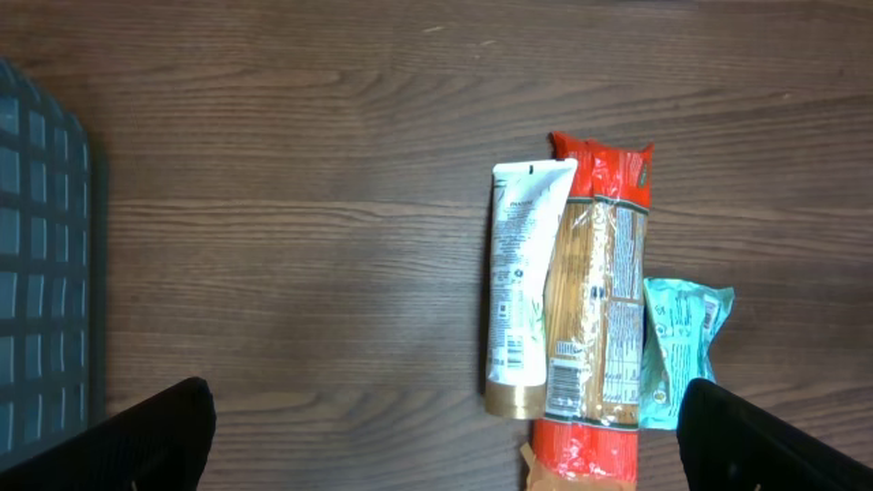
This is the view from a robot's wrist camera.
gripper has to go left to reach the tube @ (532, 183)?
No.
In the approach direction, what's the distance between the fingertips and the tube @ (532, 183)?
11.3 inches.
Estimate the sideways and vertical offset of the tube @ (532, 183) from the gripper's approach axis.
3.1 inches to the right, then 1.7 inches down.
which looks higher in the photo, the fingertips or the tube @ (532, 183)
The tube @ (532, 183).
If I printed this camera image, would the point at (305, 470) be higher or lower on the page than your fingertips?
Lower.
